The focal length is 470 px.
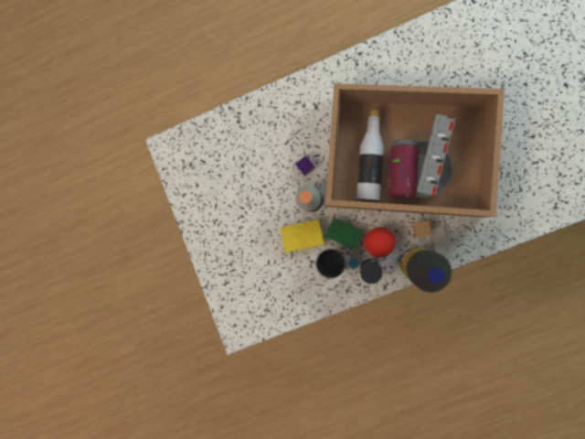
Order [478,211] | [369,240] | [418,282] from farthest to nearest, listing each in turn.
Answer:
[369,240]
[478,211]
[418,282]

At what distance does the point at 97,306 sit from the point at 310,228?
126.8 cm

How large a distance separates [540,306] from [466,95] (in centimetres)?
107.6

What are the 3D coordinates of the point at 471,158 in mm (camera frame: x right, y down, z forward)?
(464, -158, 1224)

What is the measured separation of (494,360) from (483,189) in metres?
0.956

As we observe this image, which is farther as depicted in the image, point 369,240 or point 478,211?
point 369,240

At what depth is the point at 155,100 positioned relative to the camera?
80.28 inches

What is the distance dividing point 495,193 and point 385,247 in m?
0.287

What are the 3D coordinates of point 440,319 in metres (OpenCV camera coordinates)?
(0.584, 0.396, 1.865)

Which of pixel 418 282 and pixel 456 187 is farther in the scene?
pixel 456 187

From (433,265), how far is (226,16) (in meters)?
1.526

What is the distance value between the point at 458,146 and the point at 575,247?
91.6 centimetres

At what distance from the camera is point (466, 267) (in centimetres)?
185.5

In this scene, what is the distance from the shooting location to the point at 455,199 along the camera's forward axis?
122.7 centimetres

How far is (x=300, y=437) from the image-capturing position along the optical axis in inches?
76.03

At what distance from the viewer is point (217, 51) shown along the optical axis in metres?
2.006

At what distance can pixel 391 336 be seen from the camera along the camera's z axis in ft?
6.198

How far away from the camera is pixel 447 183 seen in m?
1.209

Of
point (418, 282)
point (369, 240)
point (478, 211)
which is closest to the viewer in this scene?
point (418, 282)

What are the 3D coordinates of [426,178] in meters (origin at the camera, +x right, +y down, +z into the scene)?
(0.322, -0.098, 1.133)

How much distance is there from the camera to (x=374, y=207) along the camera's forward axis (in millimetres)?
1139

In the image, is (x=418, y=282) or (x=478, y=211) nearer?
(x=418, y=282)

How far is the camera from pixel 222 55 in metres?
2.002
